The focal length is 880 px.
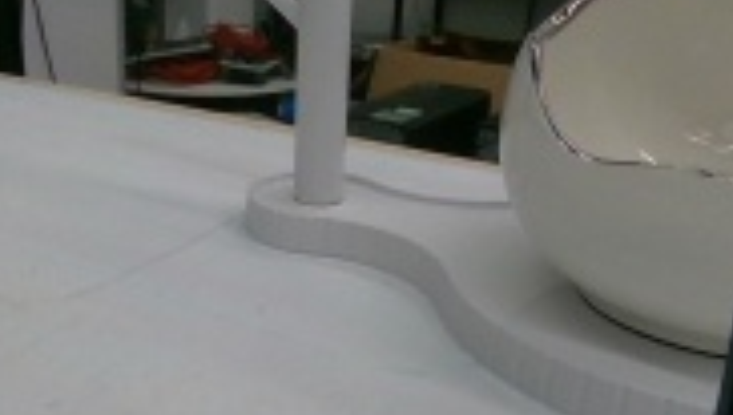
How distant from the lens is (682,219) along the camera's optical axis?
225mm

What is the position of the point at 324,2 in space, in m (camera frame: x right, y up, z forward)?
(-0.017, 0.074, 0.328)

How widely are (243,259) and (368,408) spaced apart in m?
0.108

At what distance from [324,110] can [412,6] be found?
3.239m

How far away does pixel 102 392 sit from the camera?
0.766 feet

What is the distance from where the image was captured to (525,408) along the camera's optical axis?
0.810 ft

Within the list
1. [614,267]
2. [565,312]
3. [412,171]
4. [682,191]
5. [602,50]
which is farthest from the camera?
[412,171]

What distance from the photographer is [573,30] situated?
295mm

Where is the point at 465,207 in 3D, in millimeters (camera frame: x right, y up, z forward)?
(37, -1, 363)

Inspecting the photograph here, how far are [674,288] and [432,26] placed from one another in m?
3.263

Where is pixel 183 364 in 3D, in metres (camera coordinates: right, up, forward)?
(-0.054, -0.046, 0.252)

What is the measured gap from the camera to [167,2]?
333.2 cm

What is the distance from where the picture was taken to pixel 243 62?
312.6cm

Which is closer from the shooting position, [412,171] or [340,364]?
[340,364]

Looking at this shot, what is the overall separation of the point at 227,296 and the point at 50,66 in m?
2.367

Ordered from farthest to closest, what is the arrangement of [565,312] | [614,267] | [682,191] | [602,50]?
1. [602,50]
2. [565,312]
3. [614,267]
4. [682,191]

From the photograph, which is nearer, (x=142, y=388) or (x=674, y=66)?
(x=142, y=388)

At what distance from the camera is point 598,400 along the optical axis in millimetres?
241

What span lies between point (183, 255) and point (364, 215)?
71 mm

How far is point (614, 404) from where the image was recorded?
239mm

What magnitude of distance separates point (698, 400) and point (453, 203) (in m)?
0.150

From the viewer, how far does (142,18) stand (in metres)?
3.162

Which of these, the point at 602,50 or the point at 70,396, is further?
the point at 602,50
